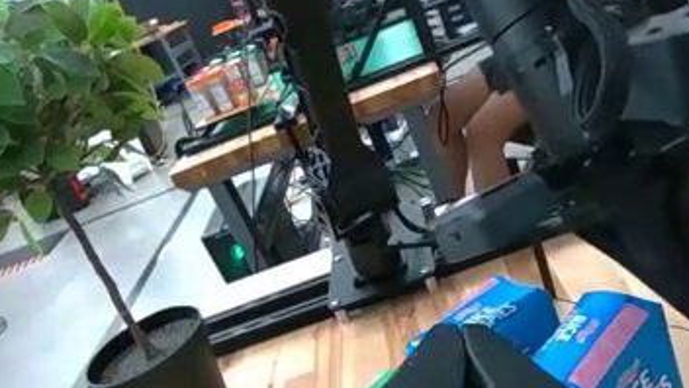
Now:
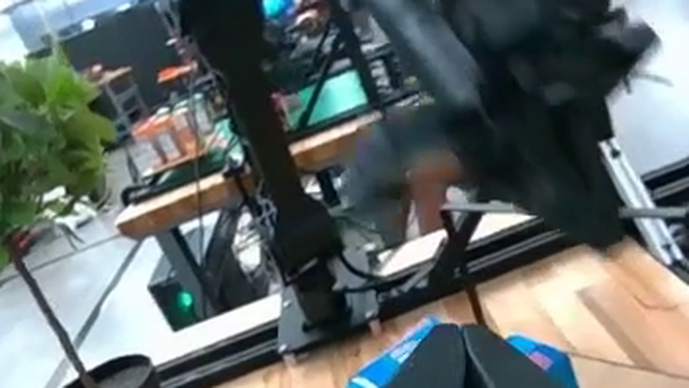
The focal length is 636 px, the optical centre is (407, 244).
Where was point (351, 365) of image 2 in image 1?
[405, 324]
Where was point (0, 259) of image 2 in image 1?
[46, 205]
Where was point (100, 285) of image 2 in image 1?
[156, 236]
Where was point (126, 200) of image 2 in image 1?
[179, 152]
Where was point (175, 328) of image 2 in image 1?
[227, 280]
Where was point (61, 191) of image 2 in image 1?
[107, 135]
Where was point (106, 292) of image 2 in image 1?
[162, 244]
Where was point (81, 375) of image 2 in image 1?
[129, 326]
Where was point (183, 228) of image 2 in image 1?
[235, 180]
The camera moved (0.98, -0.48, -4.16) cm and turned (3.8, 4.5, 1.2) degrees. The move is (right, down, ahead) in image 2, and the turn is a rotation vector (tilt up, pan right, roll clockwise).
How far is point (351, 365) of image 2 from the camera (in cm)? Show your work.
Match in image 1: (405, 324)
Lens distortion: small
Without the rotation = (405, 324) rotated by (-3.8, -4.5, -1.2) degrees = (357, 368)
Parallax in x = 357 - 351 = 6 px, too small to triangulate
Estimated depth ~ 69.5 cm
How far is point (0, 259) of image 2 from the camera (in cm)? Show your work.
Match in image 1: (46, 205)
Lens distortion: small
Without the rotation = (46, 205) rotated by (-3.8, -4.5, -1.2) degrees = (-23, 255)
Parallax in x = -23 - 0 = -23 px
Pixels from centre = -23 - 407 = -430 px
Depth = (focal length * move right - pixels from centre * move ahead) / parallax = (636 * 0.98 - (-430) * (-4.16)) / (-23) = (623.28 - 1788.8) / (-23) = -1165.52 / (-23) = 50.7 cm
